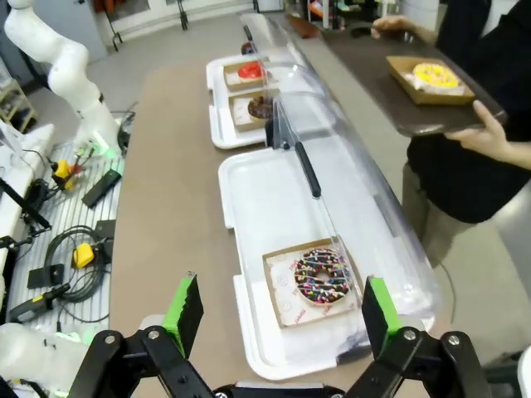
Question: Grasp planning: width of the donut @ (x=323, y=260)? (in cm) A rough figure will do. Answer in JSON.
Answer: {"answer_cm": 8}

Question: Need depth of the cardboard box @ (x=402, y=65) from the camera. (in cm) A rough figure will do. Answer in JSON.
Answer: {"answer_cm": 47}

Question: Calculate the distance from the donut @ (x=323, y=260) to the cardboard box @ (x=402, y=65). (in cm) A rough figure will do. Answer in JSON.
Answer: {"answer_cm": 38}

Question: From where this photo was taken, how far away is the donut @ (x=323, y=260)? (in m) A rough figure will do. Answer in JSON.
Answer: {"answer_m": 0.47}

